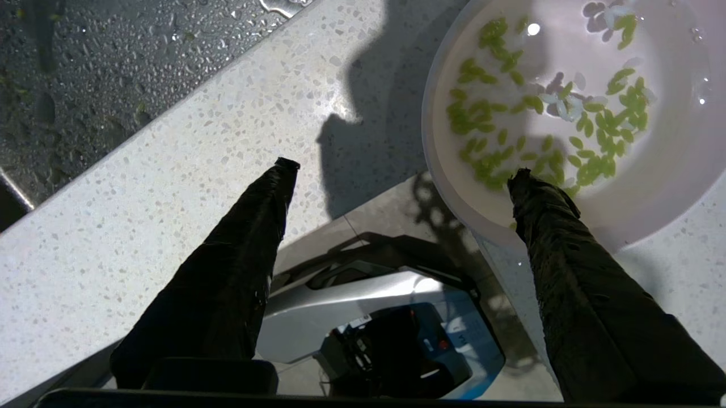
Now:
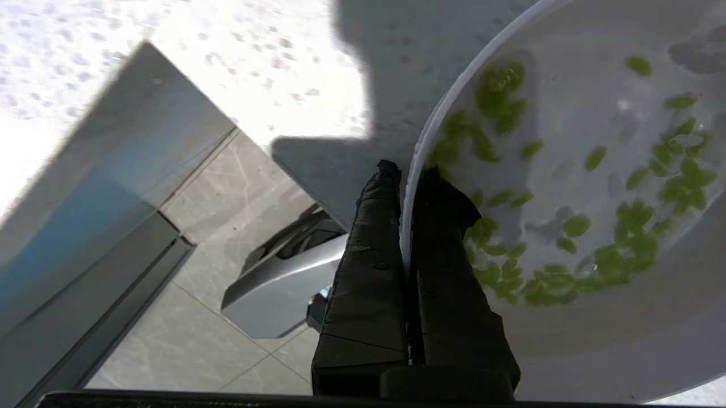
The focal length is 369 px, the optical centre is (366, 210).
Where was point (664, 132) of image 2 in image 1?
out of view
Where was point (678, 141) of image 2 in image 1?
out of view
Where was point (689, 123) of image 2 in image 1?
out of view
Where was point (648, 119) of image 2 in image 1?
out of view
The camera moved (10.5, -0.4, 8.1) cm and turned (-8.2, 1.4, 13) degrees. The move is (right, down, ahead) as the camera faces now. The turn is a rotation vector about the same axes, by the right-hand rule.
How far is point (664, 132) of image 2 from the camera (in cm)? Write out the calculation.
Match in image 1: out of view, so can't triangulate
Depth ≈ 13.9 cm
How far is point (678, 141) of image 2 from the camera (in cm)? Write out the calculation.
Match in image 1: out of view, so can't triangulate
Depth ≈ 14.0 cm
